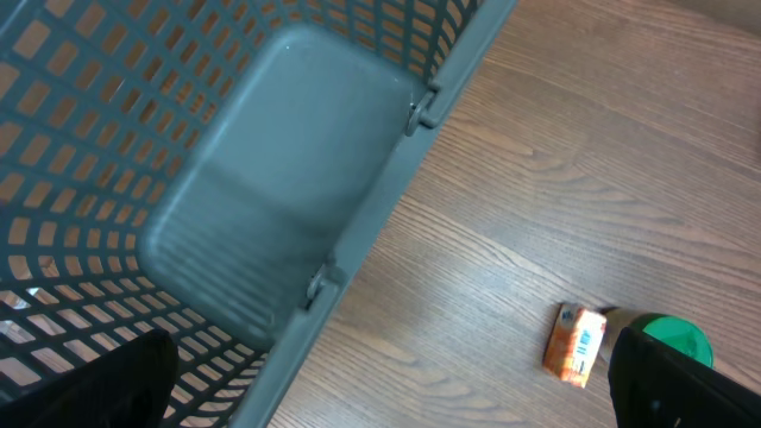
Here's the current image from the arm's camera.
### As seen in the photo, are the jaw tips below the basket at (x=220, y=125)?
yes

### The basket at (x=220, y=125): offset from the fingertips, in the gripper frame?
0.198 m left / 0.036 m down / 0.399 m forward

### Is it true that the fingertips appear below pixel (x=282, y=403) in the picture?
no

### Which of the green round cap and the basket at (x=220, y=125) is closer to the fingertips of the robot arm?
green round cap

